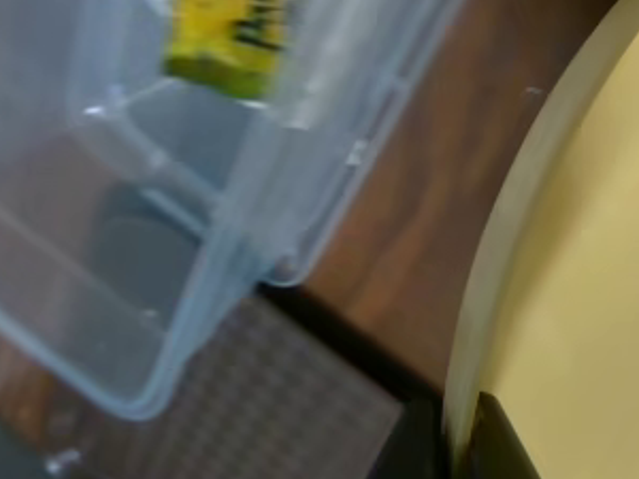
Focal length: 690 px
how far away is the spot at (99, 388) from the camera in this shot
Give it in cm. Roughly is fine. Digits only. 27
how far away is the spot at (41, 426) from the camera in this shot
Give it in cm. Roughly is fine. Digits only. 55
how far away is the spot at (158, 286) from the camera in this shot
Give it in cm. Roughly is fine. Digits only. 31
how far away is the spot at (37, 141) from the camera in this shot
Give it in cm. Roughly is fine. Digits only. 33
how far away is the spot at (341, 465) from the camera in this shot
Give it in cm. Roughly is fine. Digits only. 39
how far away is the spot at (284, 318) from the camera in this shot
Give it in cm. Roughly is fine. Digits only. 36
